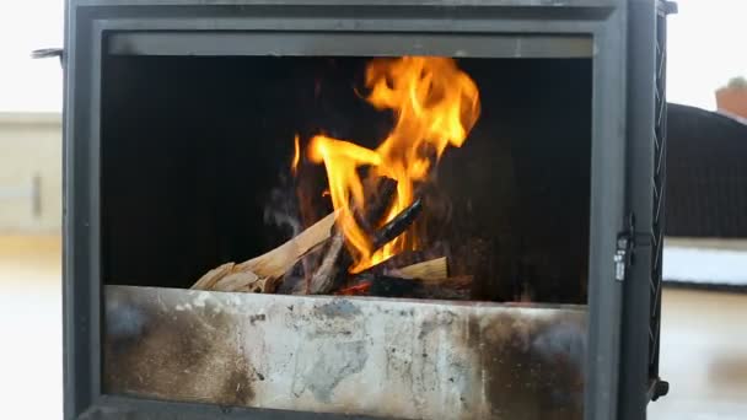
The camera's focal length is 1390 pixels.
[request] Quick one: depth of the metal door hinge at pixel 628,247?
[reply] about 1.56m
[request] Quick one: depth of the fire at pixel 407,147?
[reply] about 1.88m
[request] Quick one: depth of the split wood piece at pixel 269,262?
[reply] about 1.78m
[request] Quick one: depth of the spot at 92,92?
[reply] about 1.66m
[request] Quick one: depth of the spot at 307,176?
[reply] about 1.95m
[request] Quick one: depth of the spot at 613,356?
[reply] about 1.57m
